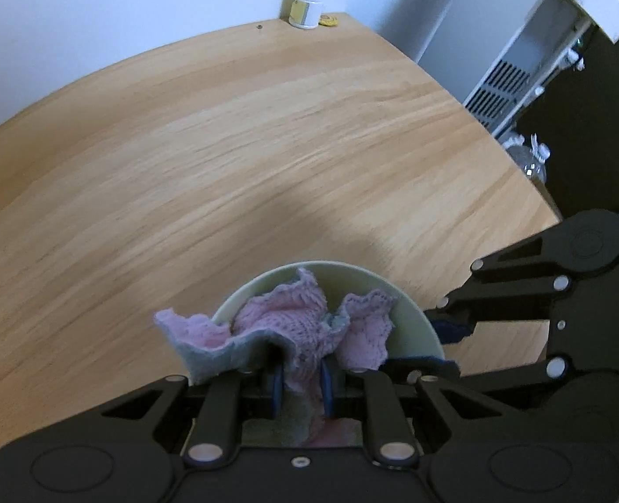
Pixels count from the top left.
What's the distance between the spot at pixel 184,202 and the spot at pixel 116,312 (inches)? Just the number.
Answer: 3.4
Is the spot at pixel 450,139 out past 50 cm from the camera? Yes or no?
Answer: No.
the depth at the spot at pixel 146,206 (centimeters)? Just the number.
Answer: 20.3
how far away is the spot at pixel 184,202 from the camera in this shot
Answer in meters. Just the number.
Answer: 0.211
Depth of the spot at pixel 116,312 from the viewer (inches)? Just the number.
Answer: 6.7
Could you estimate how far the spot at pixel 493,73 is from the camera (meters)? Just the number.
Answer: 0.385
